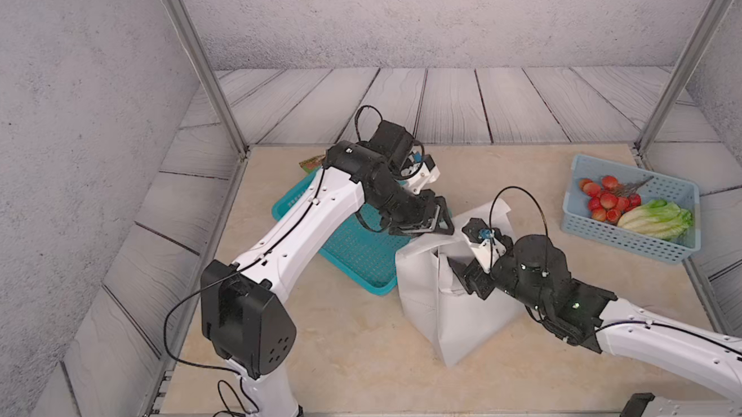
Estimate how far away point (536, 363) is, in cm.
84.8
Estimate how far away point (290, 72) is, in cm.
109.1
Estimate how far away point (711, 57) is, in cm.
99.2
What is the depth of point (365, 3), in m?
0.958
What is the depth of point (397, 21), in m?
0.989
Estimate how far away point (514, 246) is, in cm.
61.7
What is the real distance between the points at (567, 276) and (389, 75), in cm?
69.6
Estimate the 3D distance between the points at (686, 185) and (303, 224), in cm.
96.3
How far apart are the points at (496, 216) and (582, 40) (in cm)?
54.2
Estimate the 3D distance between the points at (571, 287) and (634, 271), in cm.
44.1
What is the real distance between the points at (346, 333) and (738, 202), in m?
0.880
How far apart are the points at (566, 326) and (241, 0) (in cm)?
91.8
